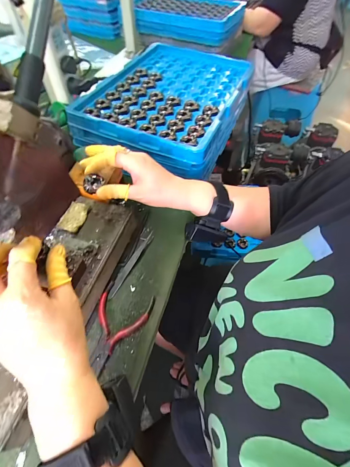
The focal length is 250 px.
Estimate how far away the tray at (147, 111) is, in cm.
54.5
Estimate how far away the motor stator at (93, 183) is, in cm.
35.1
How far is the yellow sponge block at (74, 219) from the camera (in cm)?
36.4
